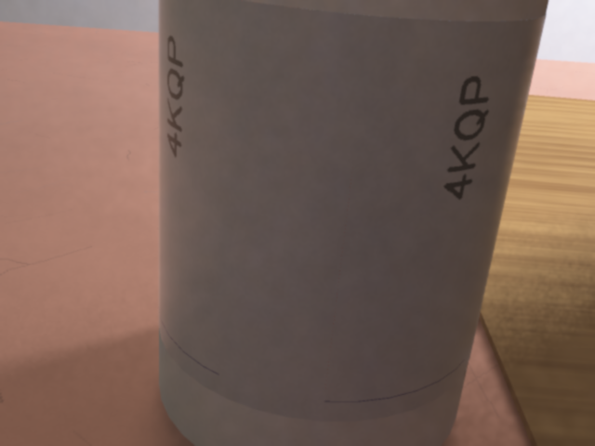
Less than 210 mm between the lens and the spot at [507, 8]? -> Yep.
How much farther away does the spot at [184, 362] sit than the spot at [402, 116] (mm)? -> Around 30 mm.
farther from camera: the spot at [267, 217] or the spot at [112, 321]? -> The spot at [112, 321].
